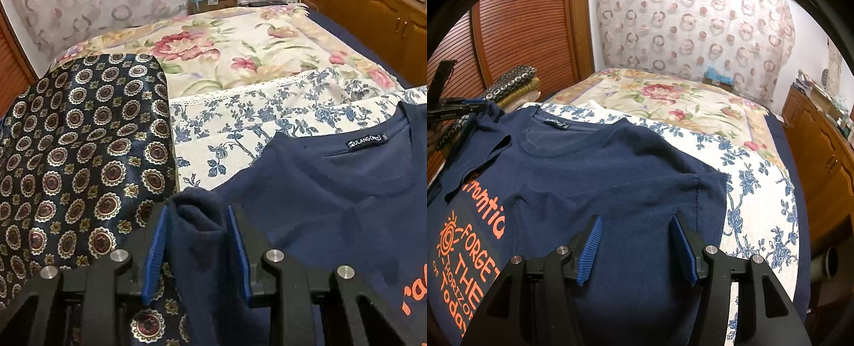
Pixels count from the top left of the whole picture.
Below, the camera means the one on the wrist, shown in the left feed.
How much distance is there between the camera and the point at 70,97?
0.155 meters

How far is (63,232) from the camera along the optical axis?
10.7 cm

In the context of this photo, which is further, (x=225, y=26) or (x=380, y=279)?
(x=225, y=26)

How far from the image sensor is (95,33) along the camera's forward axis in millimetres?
1454

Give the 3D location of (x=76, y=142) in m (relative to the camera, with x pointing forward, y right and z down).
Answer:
(0.139, -0.091, -0.019)

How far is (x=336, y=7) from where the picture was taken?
1323 mm

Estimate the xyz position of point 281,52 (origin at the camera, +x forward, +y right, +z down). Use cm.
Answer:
(79.2, 26.4, -44.5)

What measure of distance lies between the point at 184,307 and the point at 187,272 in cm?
1.7

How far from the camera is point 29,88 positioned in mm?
161

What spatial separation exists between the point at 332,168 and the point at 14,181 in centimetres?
25.3

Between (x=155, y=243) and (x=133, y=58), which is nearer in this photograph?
(x=155, y=243)

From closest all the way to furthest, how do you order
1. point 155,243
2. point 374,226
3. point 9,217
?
point 155,243 → point 9,217 → point 374,226

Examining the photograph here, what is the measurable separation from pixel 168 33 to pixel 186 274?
43.99 inches

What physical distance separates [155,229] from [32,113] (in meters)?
0.158

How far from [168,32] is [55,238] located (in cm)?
112.2

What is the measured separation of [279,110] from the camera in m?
0.590

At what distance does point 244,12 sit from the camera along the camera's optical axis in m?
1.044

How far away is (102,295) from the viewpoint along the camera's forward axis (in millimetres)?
58

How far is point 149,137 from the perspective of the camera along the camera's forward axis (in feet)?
0.460

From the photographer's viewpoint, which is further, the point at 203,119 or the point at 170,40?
the point at 170,40

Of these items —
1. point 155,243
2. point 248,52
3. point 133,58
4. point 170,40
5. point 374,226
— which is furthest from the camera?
point 170,40

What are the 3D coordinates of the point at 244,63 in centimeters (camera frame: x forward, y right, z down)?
(76.3, 11.3, -38.2)

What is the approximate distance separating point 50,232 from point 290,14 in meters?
1.365
